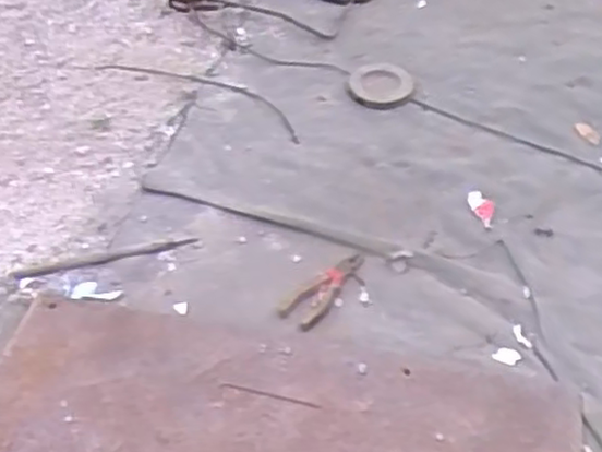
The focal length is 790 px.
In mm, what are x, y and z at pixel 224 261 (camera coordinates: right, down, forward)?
(-119, 55, 1214)

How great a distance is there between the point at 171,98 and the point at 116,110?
0.378 feet

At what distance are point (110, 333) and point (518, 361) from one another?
1.824ft

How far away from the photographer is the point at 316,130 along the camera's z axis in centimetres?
145.9

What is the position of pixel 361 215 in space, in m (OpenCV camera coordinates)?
(0.098, -0.017, 1.277)

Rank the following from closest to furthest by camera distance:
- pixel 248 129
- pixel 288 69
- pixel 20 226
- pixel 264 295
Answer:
pixel 264 295
pixel 20 226
pixel 248 129
pixel 288 69

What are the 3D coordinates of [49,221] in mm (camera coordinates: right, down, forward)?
(-415, -8, 1295)

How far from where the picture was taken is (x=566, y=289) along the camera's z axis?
3.708 ft

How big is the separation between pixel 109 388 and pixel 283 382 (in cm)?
22.4

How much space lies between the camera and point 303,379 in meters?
1.019

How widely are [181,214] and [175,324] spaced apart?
233mm

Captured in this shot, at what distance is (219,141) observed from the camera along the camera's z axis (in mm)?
1439

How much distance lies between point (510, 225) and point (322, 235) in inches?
11.51

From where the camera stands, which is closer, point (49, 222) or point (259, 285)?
point (259, 285)

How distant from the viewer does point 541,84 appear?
1.468m

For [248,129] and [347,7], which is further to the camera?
[347,7]

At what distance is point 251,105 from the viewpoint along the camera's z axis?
1.522 metres

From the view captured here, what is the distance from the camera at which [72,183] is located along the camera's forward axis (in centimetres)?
138.4

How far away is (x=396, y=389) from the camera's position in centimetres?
101.5

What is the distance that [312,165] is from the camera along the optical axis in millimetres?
1372

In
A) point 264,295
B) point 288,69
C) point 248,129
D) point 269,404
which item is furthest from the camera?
point 288,69

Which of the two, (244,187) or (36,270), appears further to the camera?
(244,187)

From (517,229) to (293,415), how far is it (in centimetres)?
47.4
